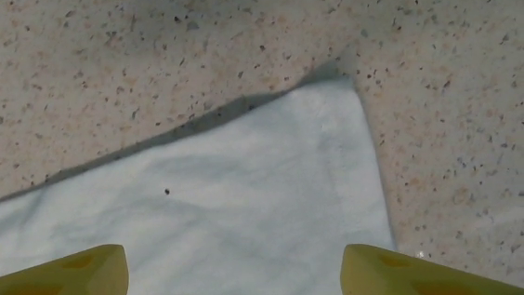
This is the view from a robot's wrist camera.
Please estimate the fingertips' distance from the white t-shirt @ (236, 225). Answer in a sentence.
The gap from the gripper tips to the white t-shirt @ (236, 225) is around 3.0 inches.
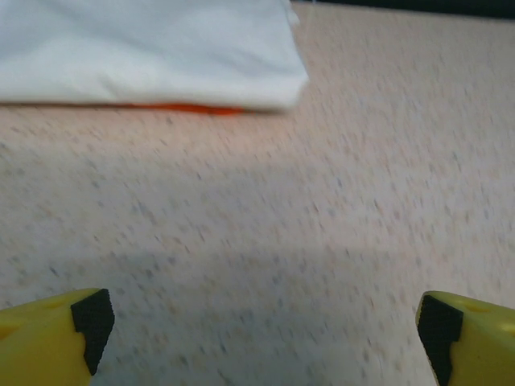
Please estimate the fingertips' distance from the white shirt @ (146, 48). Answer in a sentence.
The gap from the gripper tips to the white shirt @ (146, 48) is around 7.2 inches.
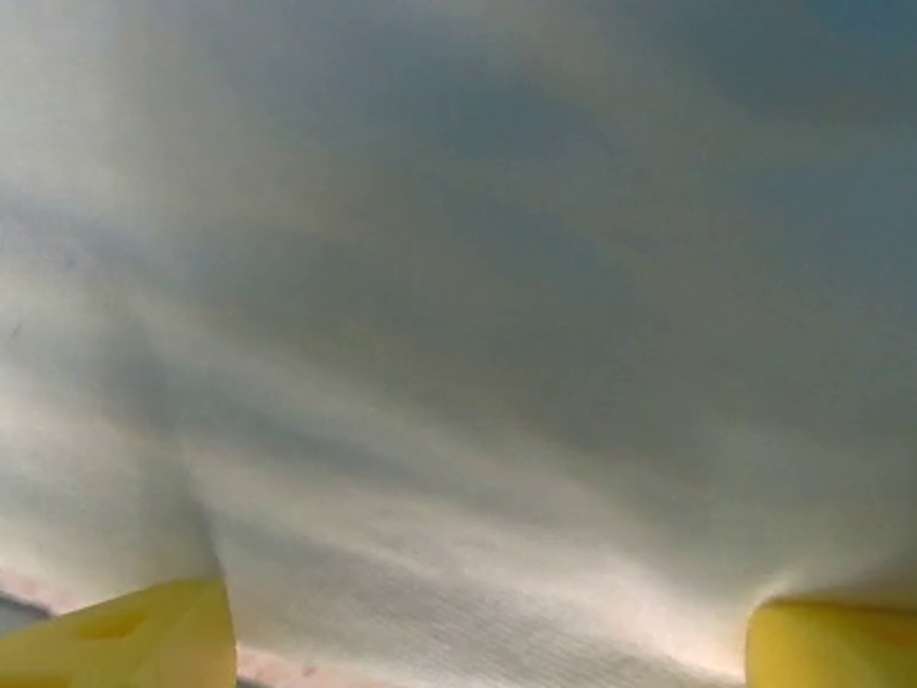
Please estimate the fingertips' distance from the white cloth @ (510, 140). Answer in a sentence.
The gap from the gripper tips to the white cloth @ (510, 140) is around 2.1 inches.
